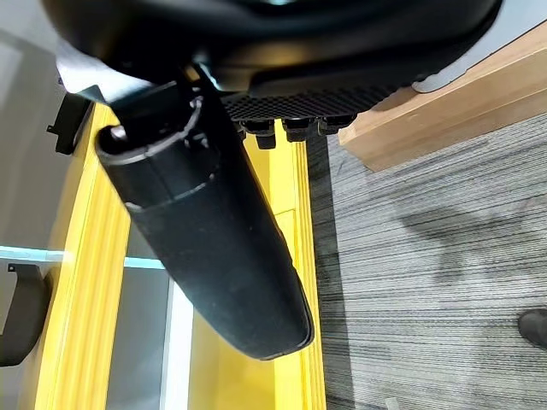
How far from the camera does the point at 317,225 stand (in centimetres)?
79.3

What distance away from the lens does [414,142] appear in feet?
1.816

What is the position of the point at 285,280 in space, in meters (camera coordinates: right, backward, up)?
(0.005, -0.094, -0.026)

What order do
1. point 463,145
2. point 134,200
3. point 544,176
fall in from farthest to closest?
1. point 463,145
2. point 544,176
3. point 134,200

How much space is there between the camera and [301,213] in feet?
2.074

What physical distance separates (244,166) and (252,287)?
40 millimetres

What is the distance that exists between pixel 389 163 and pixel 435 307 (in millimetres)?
335

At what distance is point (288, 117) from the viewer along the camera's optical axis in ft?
0.272

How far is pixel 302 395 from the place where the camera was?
0.483 meters

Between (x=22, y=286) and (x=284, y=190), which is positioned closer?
(x=22, y=286)

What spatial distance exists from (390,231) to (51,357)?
65.0 cm

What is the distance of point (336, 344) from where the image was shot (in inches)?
25.92

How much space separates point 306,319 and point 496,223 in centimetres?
56.9

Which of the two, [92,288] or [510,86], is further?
[510,86]

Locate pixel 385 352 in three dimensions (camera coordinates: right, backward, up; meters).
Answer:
(0.254, -0.575, -0.318)

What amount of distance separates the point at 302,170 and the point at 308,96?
2.083 ft

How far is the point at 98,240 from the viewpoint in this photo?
13.05 inches

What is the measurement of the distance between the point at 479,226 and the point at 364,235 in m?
0.238

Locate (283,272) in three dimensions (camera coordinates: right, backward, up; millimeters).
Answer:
(4, -92, -22)

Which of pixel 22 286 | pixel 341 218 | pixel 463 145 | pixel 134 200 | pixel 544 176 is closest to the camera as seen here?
pixel 134 200

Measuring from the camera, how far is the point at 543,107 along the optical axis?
451mm

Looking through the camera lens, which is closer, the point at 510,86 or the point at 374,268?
the point at 510,86

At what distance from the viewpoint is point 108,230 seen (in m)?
0.342
